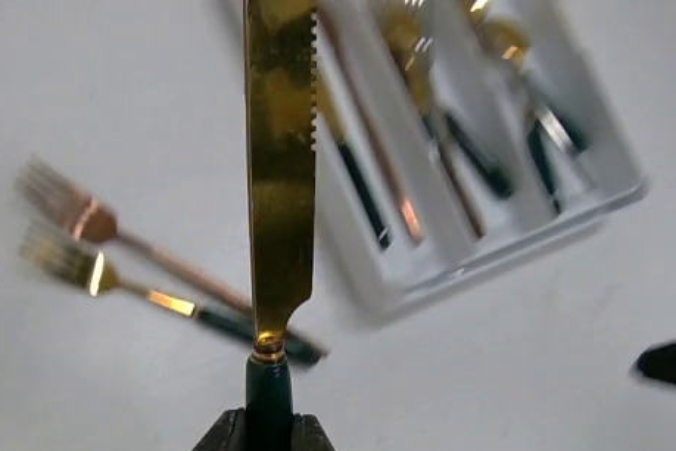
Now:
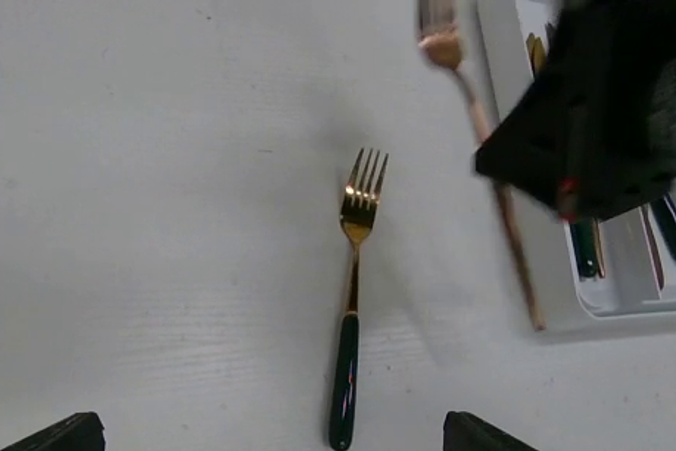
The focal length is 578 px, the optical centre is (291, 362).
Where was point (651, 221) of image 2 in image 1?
[459, 167]
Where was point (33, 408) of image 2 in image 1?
out of view
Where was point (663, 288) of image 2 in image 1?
[484, 234]
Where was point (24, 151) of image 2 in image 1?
out of view
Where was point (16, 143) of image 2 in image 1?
out of view
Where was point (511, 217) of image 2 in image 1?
[314, 209]
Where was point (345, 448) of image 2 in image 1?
out of view
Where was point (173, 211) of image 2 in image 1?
out of view
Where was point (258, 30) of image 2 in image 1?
out of view
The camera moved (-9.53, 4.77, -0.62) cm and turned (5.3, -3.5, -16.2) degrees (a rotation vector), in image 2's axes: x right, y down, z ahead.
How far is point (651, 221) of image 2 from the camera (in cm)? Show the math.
In image 1: (459, 167)
Lens distortion: small
With the camera's turn undone = (459, 167) rotated by (-5.3, 3.5, 16.2) degrees = (534, 280)
Disparity in x = 534 - 651 = -117 px
Pixels from centre = 534 - 291 = 243 px
Depth = (focal length · move right - pixels from centre · move ahead) / disparity = (578 · (-9.53) - 243 · (-0.62)) / (-117) = (-5508.34 - (-150.66)) / (-117) = -5357.68 / (-117) = 45.8 cm
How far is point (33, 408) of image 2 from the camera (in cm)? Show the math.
In image 1: out of view, so can't triangulate
Estimated depth ≈ 29.6 cm
